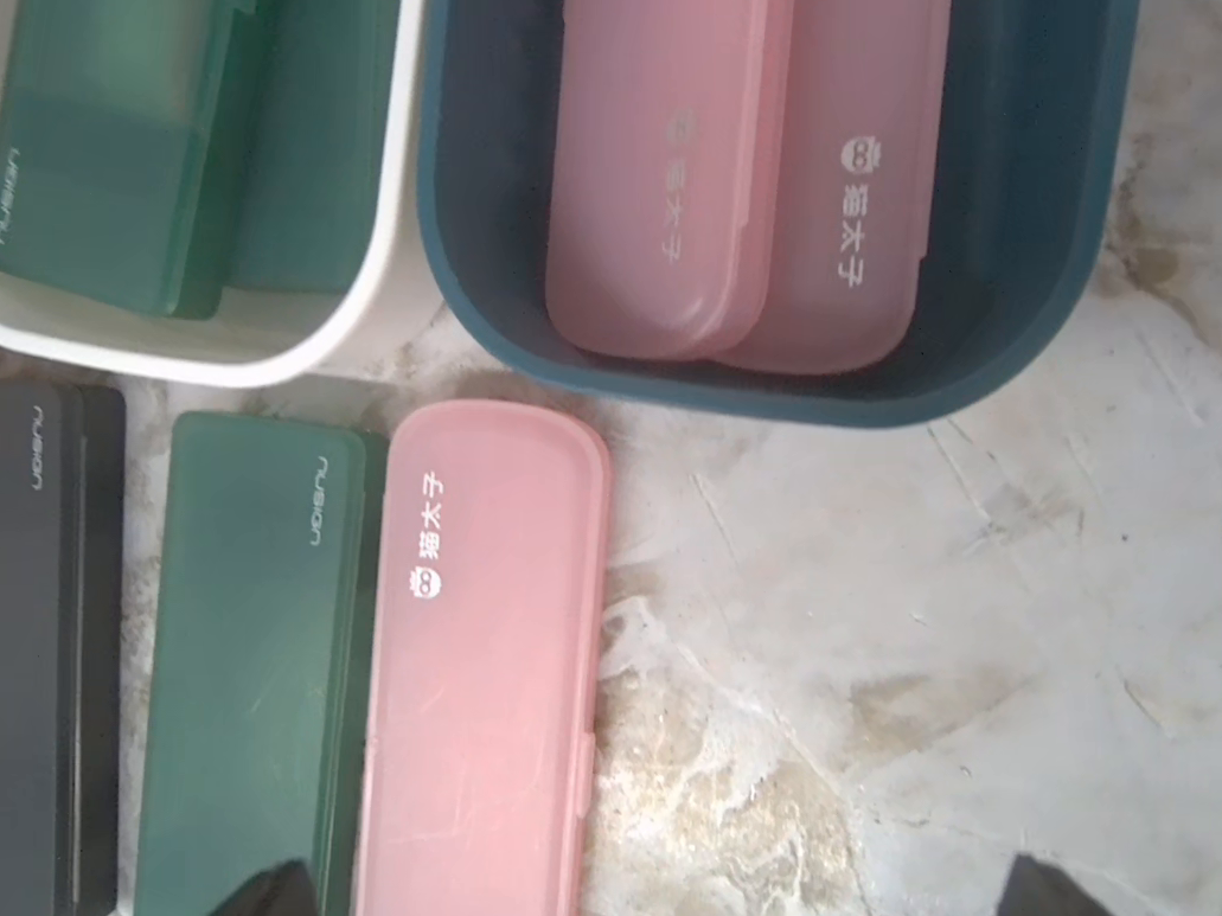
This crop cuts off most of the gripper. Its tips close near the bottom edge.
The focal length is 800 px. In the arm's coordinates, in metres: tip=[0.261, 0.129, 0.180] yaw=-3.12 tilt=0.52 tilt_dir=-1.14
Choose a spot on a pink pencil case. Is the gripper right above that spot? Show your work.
Pink pencil case: pixel (848, 49)
Going straight down, the gripper lands at: (779, 632)
Gap right in the picture ≈ 0.019 m
Gap up in the picture ≈ 0.158 m
Picture right, in the arm's axes = (cos(yaw), sin(yaw)) = (cos(-3.12), sin(-3.12)) = (-1.000, -0.022)
Picture up, in the arm's axes = (-sin(yaw), cos(yaw)) = (0.022, -1.000)
Move = gap right × picture right + gap up × picture up = 0.019 × (-1.000, -0.022) + 0.158 × (0.022, -1.000) = (-0.016, -0.158) m
Goal = tip + move = (0.261, 0.129) + (-0.016, -0.158) = (0.245, -0.029) m
Distance to move = √((-0.016)² + (-0.158)²) = 0.159 m
Lined up (within 0.02 m)? 0.159 ≥ 0.02, so no
